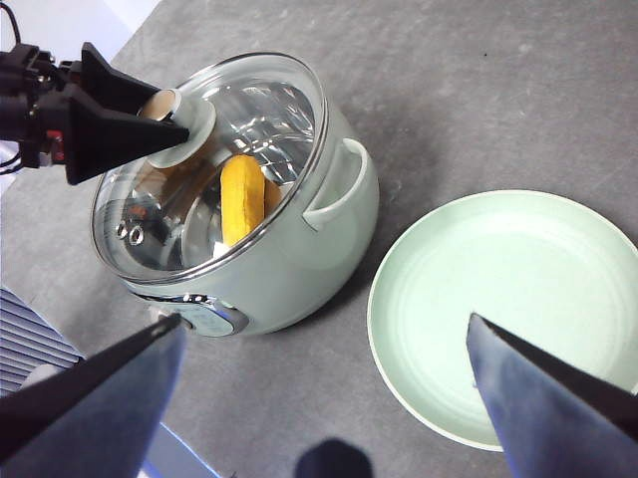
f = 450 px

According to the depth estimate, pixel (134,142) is 34.0 cm from the camera.
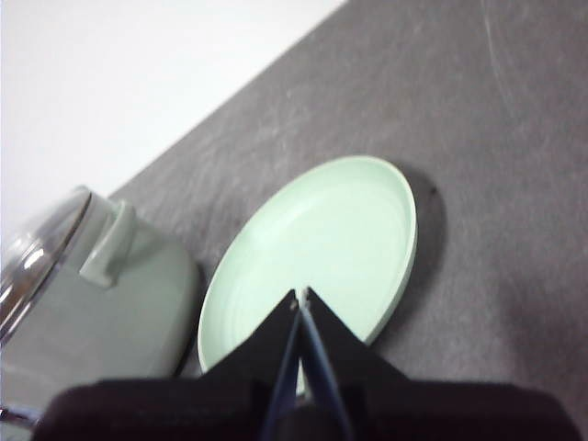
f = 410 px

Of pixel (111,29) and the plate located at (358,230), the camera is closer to the plate located at (358,230).
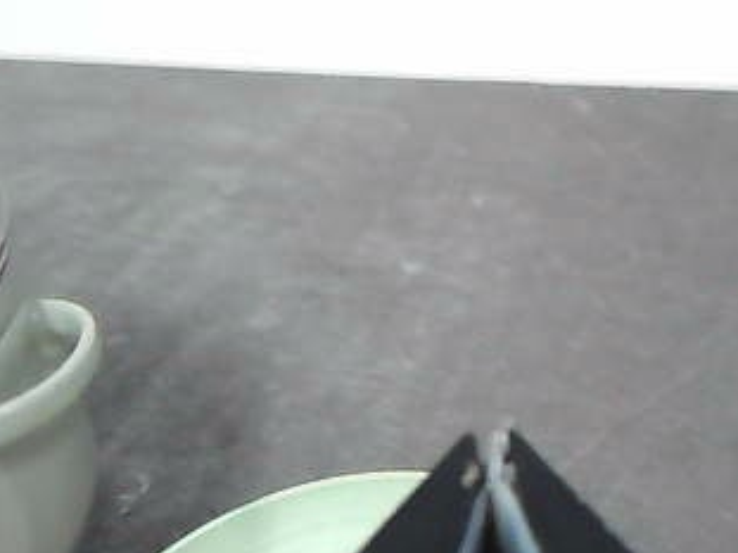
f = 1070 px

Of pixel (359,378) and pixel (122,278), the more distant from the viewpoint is pixel (122,278).
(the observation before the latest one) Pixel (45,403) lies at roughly 28.5 cm from the camera.
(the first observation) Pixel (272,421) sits 39.2 cm from the camera.
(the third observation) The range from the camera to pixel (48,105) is 87.9 cm.
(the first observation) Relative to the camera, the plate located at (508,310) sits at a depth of 34.7 cm.
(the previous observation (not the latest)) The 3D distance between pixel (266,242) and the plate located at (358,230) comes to 10.2 cm.
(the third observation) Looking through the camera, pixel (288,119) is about 80.5 cm away.
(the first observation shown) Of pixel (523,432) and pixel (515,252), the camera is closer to pixel (523,432).
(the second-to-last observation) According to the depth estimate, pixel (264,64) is 79.0 cm from the camera.
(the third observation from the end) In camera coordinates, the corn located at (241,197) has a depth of 42.0 cm.
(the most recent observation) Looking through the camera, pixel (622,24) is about 77.5 cm away.
